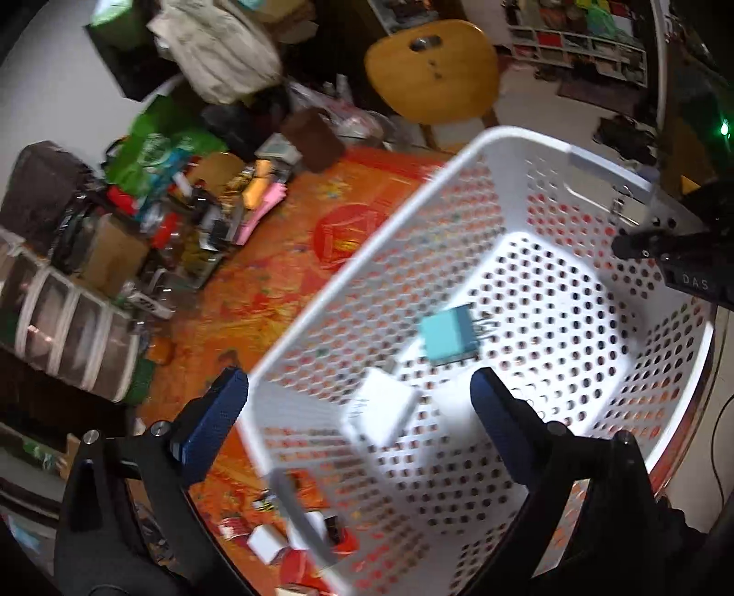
Input: What is the distance between point column 193, row 292 and point column 479, row 320, measured point to point? In cm, please. No need to be exact. Answer in a sentence.
Output: The distance is about 56 cm.
Input: i need the depth for point column 201, row 175
In cm, please. No need to be exact. Answer in a sentence.
Output: I'd say 86 cm.
Input: How much distance separates the camera from point column 364, row 493? In cm, please. No need to be exact. Tell me briefly.
Output: Around 19 cm.
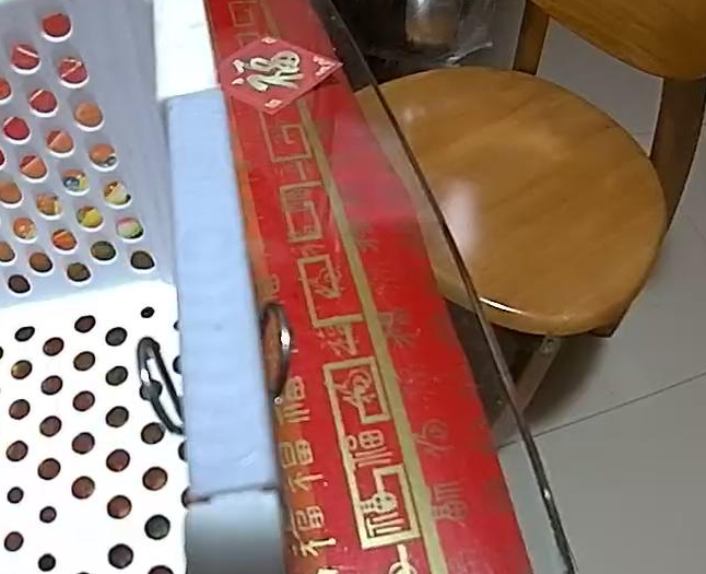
Input: What is the distance between point column 350, row 456 and point column 644, row 246, measured point to point? In cm, please. No need to be exact. Answer in a sentence.
Output: The distance is about 65 cm.
Input: i need the depth for point column 644, row 246
In cm, please. No need to be exact. Answer in a sentence.
Output: I'd say 75 cm.
Input: How much distance separates the camera from point column 462, row 129? In cm, please. No need to be exact. Tell me briefly.
Output: Around 84 cm.
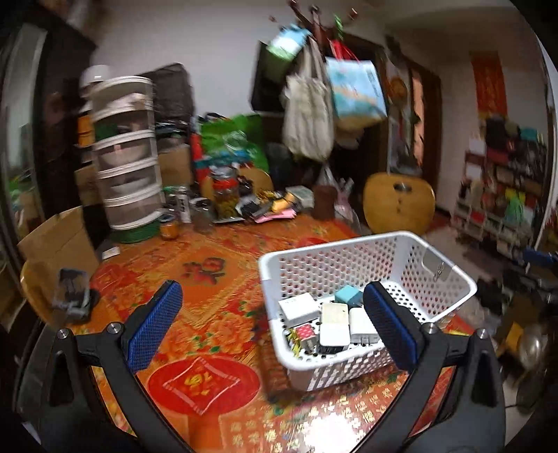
Input: What is the distance between point column 431, row 233 and point column 212, row 85, measured point to point? In cm, please. No need to be exact. Answer in a sentence.
Output: The distance is about 275 cm.
Input: i need the depth for point column 212, row 85
In cm, please. No need to be exact. Answer in a sentence.
Output: I'd say 130 cm.
Input: How much distance separates the camera from point column 241, row 92? In cm, please. No need to be exact. Tell me briefly.
Output: Around 140 cm.
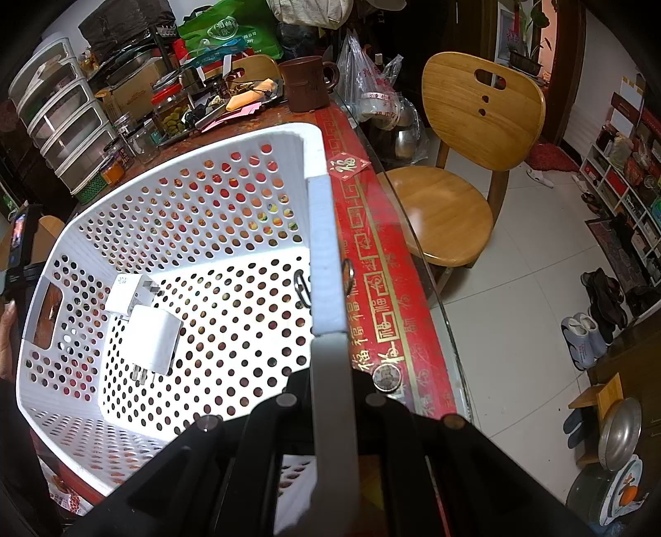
Input: What is the distance between point column 536, row 264 and point column 229, row 447, measured point to point? In cm, please. No need to be exact. Answer in a sentence.
Output: The distance is about 145 cm.
Input: i need the depth for point column 183, row 223
In cm, please. No need to be exact. Answer in a sentence.
Output: I'd say 20 cm.
Input: How much distance separates the camera from point column 536, row 264? In cm, please. No need to be exact. Tell me briefly.
Output: Around 99 cm.
